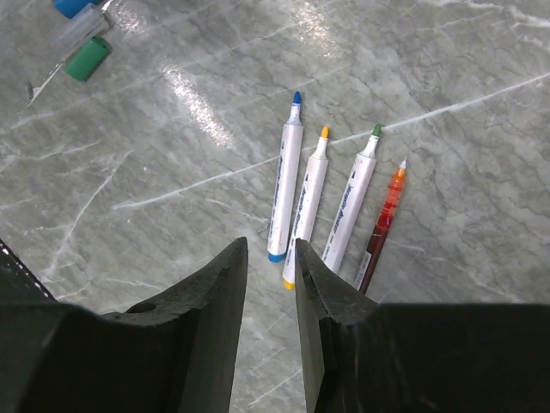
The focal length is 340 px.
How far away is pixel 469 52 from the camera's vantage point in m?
0.191

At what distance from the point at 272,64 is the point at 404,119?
8.8 centimetres

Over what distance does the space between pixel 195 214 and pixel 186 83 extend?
0.294 ft

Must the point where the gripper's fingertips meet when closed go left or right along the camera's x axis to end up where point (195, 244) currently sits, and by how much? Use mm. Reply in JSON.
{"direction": "left", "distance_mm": 58}

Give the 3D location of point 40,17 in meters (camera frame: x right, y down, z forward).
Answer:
(-0.165, -0.128, 0.229)

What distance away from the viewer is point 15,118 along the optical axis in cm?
25.1

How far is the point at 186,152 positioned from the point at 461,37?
184 millimetres

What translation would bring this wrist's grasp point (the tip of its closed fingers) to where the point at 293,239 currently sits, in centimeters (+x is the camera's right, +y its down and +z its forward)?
(1.3, 0.5, 8.0)

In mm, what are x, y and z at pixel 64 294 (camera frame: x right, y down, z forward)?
(-184, 76, 283)

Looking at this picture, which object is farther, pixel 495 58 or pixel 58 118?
pixel 58 118

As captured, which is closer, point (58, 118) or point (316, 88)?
point (316, 88)

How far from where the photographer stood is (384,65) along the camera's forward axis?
7.89 inches

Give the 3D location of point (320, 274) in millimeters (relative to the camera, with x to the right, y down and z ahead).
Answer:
(12, 21, 101)

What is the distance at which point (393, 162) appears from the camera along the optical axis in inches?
8.37

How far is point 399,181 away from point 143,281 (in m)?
0.205

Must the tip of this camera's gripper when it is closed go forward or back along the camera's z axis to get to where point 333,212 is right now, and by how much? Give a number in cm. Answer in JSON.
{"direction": "forward", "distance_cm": 7.7}

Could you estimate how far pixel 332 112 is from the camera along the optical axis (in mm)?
212

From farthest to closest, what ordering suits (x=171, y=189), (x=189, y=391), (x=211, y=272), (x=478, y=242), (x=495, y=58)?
(x=171, y=189) → (x=478, y=242) → (x=495, y=58) → (x=211, y=272) → (x=189, y=391)

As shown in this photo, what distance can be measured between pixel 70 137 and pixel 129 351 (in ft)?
0.826

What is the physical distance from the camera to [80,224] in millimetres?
264

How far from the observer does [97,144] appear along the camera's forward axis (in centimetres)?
24.5

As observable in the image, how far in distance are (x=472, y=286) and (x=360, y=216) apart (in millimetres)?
88

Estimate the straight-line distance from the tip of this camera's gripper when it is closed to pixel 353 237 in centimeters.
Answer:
9.6

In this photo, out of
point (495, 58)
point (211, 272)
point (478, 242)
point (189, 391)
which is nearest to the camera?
point (189, 391)

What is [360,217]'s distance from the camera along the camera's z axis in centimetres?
22.4

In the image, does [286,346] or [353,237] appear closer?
[353,237]

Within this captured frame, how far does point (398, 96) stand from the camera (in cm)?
20.3
